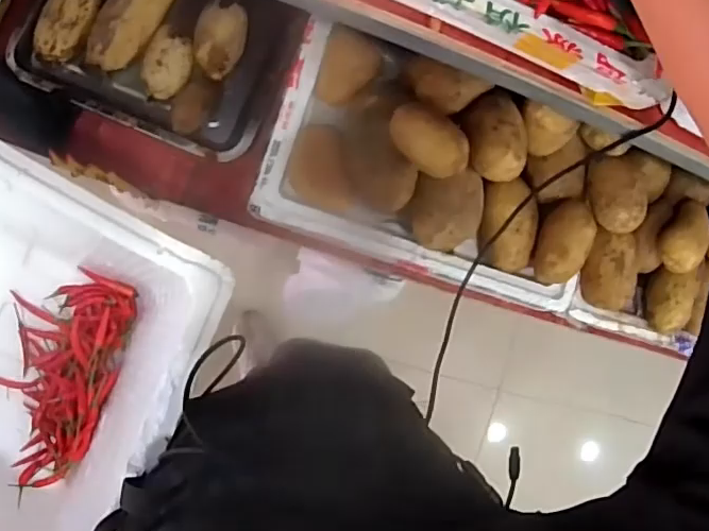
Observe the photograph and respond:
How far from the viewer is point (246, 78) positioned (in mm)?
794

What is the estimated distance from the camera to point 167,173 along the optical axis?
0.781 meters

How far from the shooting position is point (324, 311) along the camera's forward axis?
1.111 metres

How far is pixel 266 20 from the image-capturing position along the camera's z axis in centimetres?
77.3

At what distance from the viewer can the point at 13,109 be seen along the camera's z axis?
2.325ft

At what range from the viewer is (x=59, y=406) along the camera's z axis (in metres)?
0.751

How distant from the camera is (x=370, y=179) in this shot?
0.756m

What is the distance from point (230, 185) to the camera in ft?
2.543

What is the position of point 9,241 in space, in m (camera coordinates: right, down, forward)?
(-0.461, -0.021, 0.789)

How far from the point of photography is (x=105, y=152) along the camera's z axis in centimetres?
77.1
